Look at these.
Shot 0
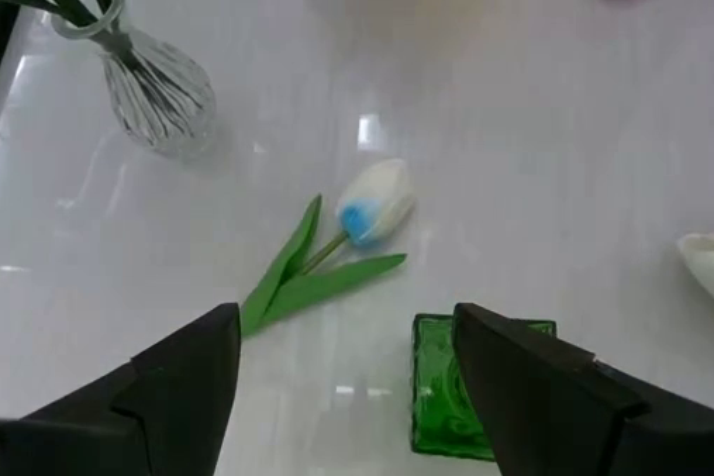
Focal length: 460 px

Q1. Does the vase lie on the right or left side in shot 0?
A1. left

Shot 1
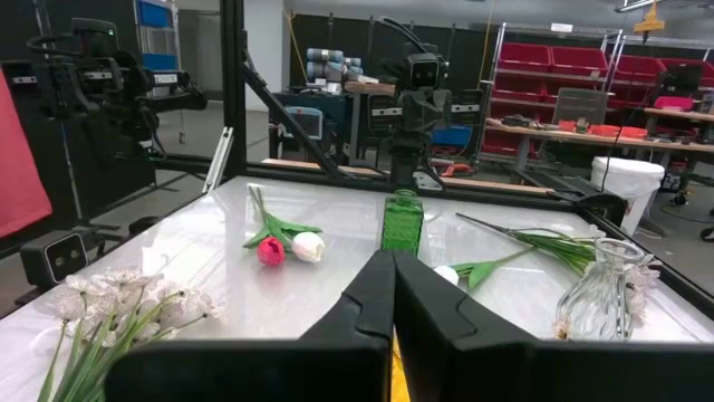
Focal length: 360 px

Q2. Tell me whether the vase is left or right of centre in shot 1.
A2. right

